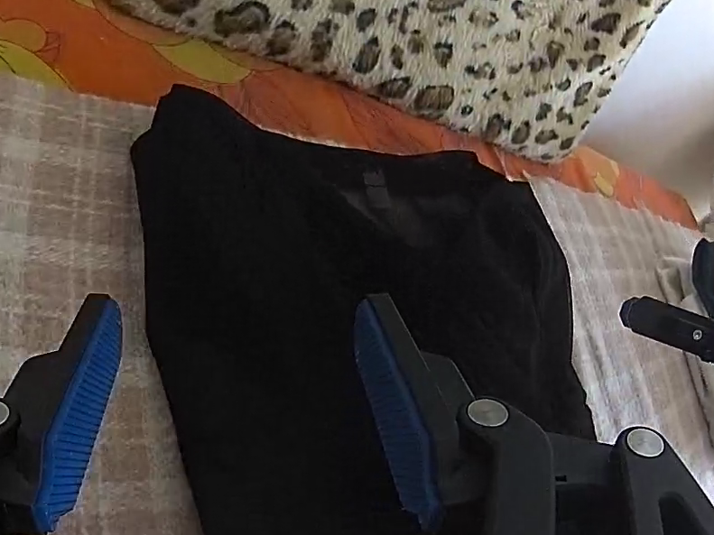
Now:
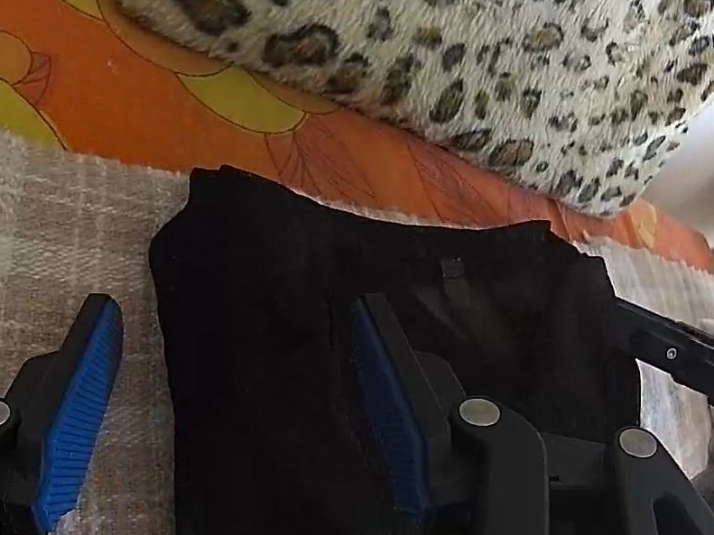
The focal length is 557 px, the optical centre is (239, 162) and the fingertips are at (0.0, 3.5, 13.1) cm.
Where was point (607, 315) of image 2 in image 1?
[537, 234]
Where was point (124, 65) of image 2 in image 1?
[112, 39]
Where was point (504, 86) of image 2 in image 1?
[416, 41]
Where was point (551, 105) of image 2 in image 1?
[464, 55]
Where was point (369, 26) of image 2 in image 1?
out of view
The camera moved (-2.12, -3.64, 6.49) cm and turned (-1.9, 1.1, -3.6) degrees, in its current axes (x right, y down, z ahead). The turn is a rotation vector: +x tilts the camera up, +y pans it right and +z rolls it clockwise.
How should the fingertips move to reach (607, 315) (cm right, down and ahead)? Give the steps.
In image 1: (537, 234)
Lens distortion: too large to triangulate
Estimated depth ≈ 20.1 cm
Right of the camera ≈ 16.3 cm
Down from the camera ≈ 6.8 cm
From the fingertips = (right, down, depth) - fingertips = (16.3, 6.8, 20.1) - (0.0, 3.5, 13.1) = (16.3, 3.3, 7.0) cm
Between the fingers? no
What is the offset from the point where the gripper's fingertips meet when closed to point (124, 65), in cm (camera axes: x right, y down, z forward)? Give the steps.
In image 1: (112, 39)
Lens distortion: too large to triangulate
Estimated depth ≈ 17.7 cm
Right of the camera ≈ -3.8 cm
Down from the camera ≈ -3.2 cm
From the fingertips = (right, down, depth) - fingertips = (-3.8, -3.2, 17.7) - (0.0, 3.5, 13.1) = (-3.8, -6.7, 4.6) cm
Between the fingers? no
